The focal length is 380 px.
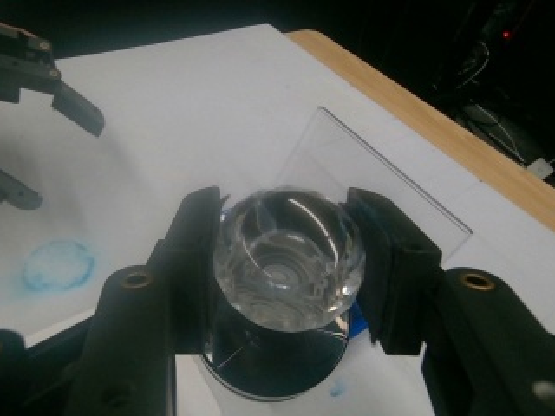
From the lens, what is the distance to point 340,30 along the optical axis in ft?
4.695

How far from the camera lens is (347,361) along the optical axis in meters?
0.249

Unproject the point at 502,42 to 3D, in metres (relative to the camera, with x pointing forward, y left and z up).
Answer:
(1.728, -0.989, 0.733)

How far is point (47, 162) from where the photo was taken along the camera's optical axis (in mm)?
327

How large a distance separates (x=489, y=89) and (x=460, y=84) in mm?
212

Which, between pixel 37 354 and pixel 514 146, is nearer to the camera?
pixel 37 354

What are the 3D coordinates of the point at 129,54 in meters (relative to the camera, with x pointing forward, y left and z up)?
(0.470, 0.191, 0.197)

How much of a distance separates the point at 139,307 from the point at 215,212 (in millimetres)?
36

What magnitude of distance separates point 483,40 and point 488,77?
18.8 centimetres

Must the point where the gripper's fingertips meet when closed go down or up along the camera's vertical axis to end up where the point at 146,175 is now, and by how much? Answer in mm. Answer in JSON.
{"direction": "up", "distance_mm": 38}

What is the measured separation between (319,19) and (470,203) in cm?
124.4

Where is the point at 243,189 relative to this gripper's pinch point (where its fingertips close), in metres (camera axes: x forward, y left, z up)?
(0.229, 0.032, 0.025)

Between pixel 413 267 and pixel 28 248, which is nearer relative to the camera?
pixel 413 267

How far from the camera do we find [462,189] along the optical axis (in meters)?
0.387

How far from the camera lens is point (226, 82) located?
46.0 centimetres

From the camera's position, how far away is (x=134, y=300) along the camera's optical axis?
0.065 m

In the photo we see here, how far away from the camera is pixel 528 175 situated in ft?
1.479

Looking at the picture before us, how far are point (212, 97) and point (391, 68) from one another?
49.99 inches

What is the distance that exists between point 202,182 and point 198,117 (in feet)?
0.333

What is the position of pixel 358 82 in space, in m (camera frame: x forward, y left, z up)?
(0.539, -0.112, 0.177)

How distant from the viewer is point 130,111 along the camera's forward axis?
39.2cm

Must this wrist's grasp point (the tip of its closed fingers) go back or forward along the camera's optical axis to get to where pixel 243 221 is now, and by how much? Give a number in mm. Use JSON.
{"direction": "back", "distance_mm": 19}

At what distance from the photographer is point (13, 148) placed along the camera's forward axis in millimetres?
332

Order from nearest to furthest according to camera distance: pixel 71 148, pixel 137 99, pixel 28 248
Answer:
pixel 28 248 < pixel 71 148 < pixel 137 99

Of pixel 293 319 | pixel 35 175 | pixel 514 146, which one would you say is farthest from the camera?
pixel 514 146

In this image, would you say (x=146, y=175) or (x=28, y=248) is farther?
(x=146, y=175)

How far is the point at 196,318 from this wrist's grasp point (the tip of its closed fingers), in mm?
42
